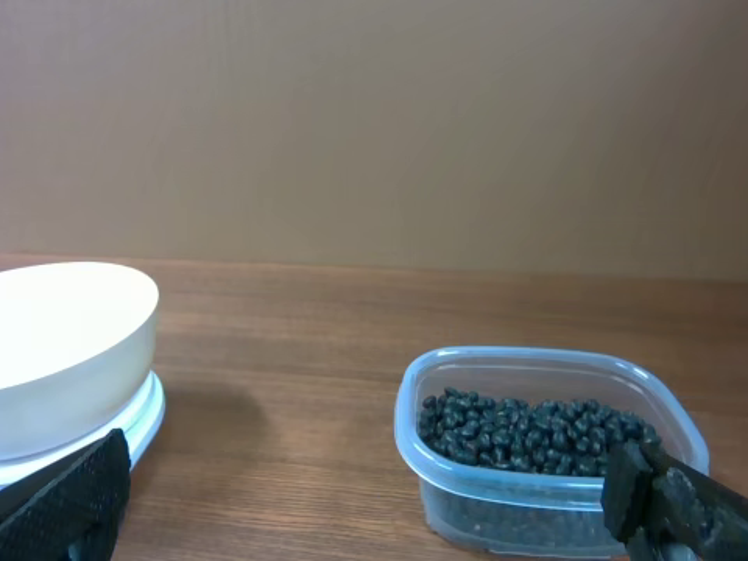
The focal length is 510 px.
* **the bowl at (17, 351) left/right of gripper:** left
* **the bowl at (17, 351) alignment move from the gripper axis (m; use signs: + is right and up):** -0.269, -0.133
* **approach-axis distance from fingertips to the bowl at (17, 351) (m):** 0.244
